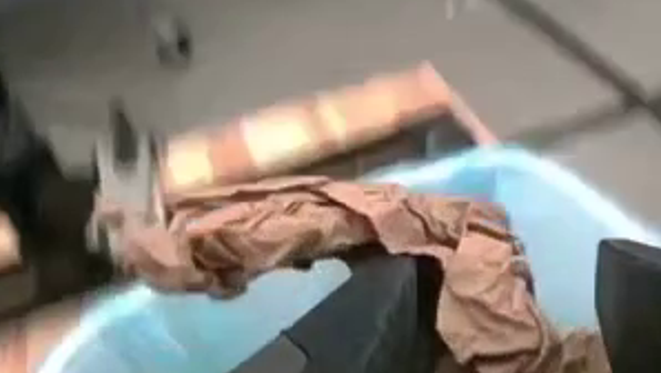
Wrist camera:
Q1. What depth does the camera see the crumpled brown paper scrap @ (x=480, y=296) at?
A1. About 10.6 cm from the camera.

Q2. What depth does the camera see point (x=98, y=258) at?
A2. About 63.7 cm from the camera.

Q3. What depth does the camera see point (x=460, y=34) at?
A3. About 239.8 cm from the camera.

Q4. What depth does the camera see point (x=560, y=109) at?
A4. About 198.5 cm from the camera.

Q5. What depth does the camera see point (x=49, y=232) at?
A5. About 60.9 cm from the camera.

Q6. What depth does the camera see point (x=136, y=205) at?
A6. About 67.6 cm from the camera.

